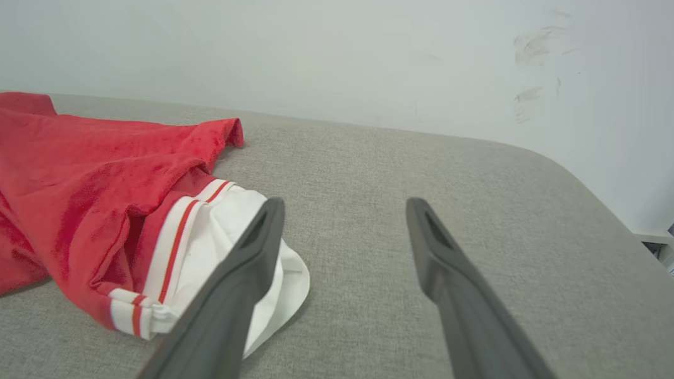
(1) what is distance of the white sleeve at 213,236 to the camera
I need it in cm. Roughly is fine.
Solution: 21
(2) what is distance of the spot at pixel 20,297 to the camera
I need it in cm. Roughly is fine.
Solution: 18
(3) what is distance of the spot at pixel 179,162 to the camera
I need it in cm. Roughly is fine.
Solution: 25
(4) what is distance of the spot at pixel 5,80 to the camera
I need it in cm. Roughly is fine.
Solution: 65
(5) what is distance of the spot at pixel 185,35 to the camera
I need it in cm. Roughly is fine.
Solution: 57
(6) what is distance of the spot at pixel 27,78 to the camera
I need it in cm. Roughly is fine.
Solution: 65
